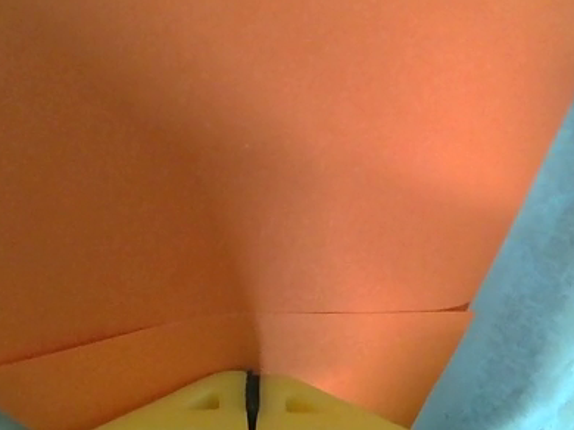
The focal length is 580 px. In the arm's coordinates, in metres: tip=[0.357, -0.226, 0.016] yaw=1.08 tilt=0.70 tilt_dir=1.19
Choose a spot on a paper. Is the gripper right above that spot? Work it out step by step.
Paper: at (258, 100)
Where the gripper would land: (247, 400)
Gap right in the image ≈ 0.000 m
Gap up in the image ≈ 0.050 m
Image right, in the arm's axes = (cos(yaw), sin(yaw)) = (cos(1.08), sin(1.08)) = (0.471, 0.882)
Image up, in the arm's axes = (-sin(yaw), cos(yaw)) = (-0.882, 0.471)
Move = gap right * image right + gap up * image up = 0.000 * (0.471, 0.882) + 0.050 * (-0.882, 0.471) = (-0.044, 0.024) m
Goal = tip + move = (0.357, -0.226) + (-0.044, 0.024) = (0.313, -0.202) m
Length of the move = sqrt((-0.044)^2 + 0.024^2) = 0.050 m
Lined up (within 0.02 m)? 0.050 >= 0.02, so no
